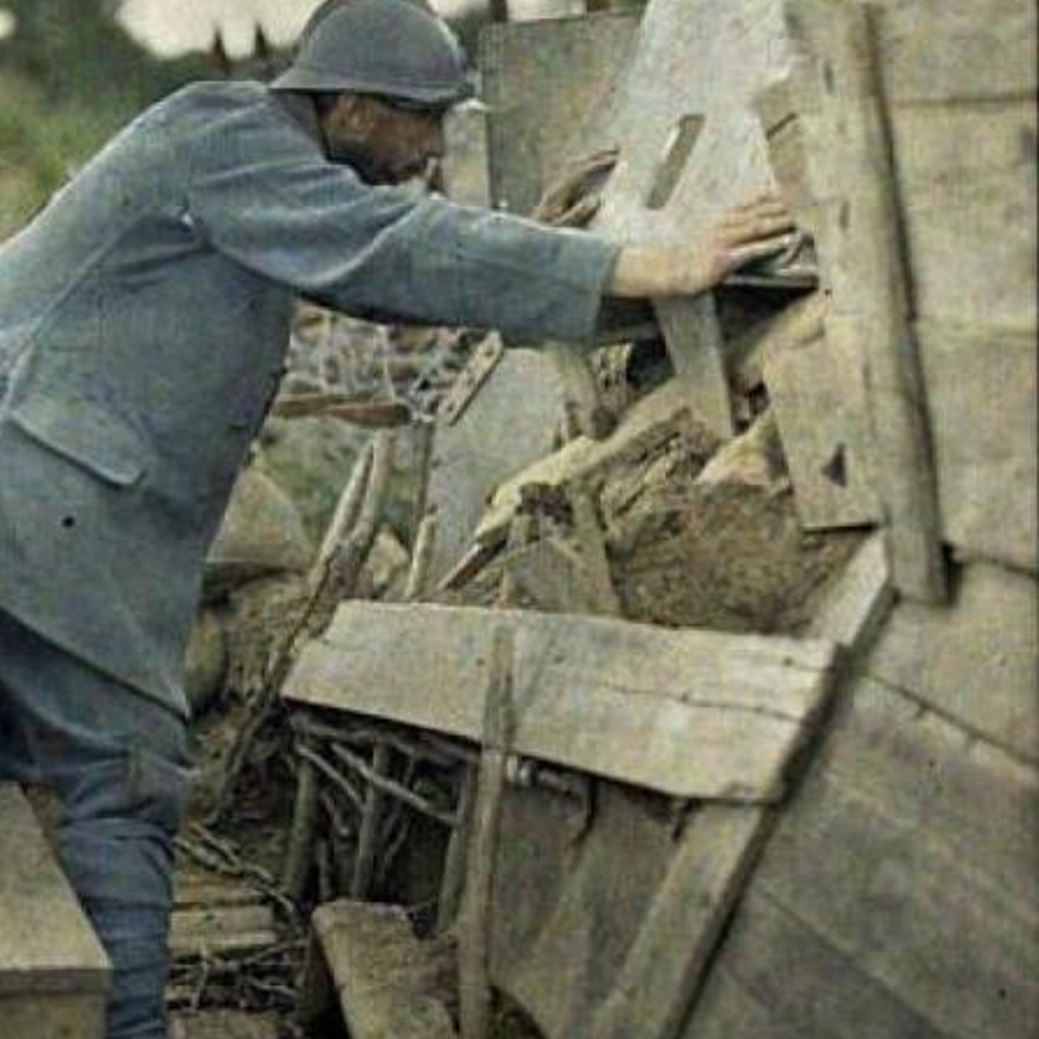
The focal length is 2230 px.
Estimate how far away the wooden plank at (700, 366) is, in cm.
424.2
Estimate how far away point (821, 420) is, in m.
3.799
